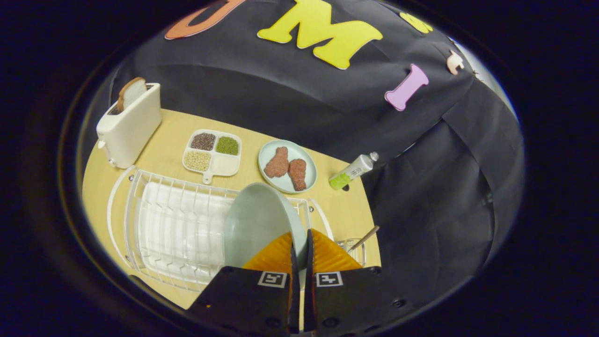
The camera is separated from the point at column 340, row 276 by 6.0 centimetres.
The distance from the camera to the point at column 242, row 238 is 20.7 centimetres.
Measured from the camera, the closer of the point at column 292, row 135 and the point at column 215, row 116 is the point at column 215, row 116.
